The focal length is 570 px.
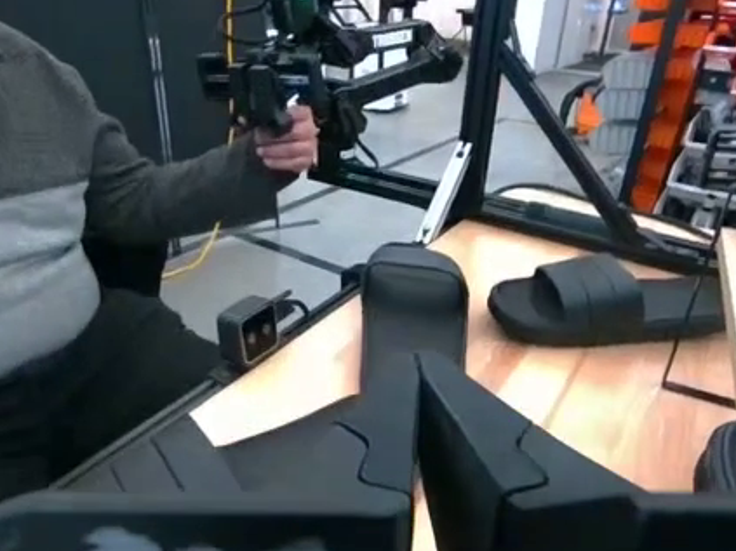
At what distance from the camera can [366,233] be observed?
2.506 meters

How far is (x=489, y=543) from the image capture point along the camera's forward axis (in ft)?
0.207

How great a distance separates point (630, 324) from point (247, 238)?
81.18 inches

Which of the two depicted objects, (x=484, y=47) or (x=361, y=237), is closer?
(x=484, y=47)

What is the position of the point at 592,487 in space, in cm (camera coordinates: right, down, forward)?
(2.3, 2.2, 5.8)

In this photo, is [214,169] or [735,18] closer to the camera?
[214,169]

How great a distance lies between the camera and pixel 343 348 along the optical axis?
1.651 feet

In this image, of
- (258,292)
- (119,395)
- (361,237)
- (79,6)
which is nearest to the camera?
(119,395)

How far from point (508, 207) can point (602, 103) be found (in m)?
1.943

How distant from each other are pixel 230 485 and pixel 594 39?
5.453 metres

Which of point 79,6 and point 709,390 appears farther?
point 79,6

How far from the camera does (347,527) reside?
3.4cm

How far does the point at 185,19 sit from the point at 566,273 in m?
1.851

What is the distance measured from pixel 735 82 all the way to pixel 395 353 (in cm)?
200.8

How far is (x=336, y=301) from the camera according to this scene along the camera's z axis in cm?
57.7

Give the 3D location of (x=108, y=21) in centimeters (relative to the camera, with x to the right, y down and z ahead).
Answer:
(-82.1, -80.4, 174.9)

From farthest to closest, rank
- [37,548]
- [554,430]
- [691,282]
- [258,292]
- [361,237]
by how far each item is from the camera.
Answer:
[361,237] → [258,292] → [691,282] → [554,430] → [37,548]

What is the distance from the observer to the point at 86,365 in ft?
2.373

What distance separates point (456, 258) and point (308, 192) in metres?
2.337

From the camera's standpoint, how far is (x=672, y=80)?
2.104m

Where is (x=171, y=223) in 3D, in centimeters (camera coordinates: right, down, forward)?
(-28.6, -7.6, 81.2)

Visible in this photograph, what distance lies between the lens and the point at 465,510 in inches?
2.82

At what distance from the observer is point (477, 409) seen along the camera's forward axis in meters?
0.078
